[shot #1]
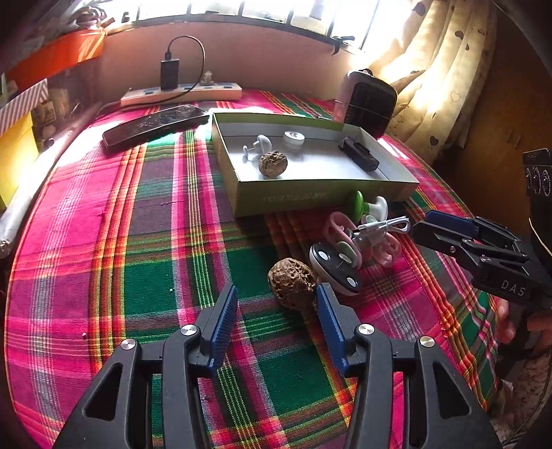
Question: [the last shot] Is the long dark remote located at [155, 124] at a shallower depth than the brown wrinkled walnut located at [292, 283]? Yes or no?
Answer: No.

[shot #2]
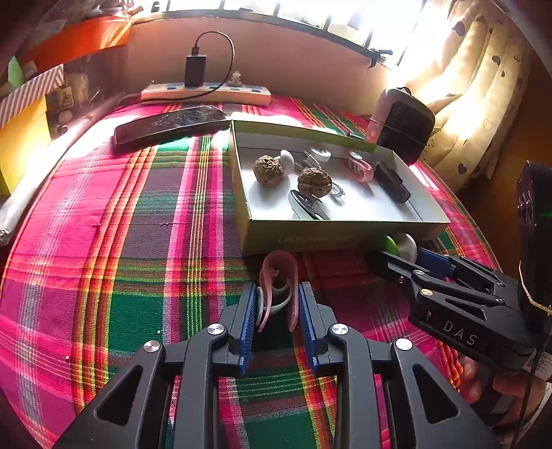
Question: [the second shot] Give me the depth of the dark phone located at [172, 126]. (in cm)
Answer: About 21.8 cm.

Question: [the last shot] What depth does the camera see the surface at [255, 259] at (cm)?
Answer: About 14.4 cm.

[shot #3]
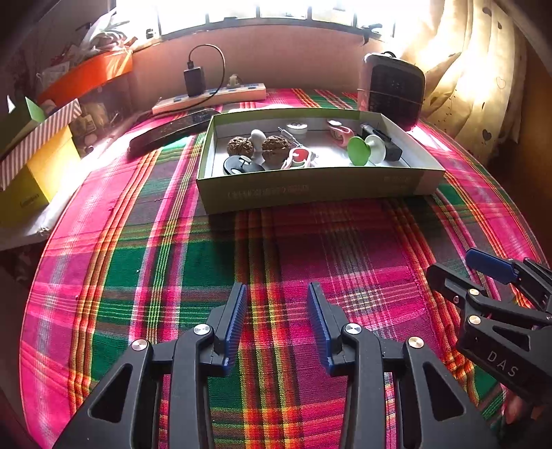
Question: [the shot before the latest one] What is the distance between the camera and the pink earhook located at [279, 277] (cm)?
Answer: About 12.9 cm.

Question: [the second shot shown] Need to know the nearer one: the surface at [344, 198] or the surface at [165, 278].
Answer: The surface at [165, 278].

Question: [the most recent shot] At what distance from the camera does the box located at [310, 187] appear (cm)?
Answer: About 16.2 cm.

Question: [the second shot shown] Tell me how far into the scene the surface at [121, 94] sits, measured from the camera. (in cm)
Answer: About 33.9 cm.

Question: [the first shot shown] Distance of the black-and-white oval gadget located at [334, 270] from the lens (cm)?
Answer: About 13.1 cm.

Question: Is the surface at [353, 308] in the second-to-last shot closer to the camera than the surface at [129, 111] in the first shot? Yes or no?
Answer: Yes.

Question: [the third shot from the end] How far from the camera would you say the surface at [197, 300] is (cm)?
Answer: About 12.1 cm.

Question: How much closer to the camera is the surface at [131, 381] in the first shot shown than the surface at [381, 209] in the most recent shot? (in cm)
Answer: 12.9 cm.

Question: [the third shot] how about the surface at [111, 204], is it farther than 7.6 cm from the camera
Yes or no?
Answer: Yes.

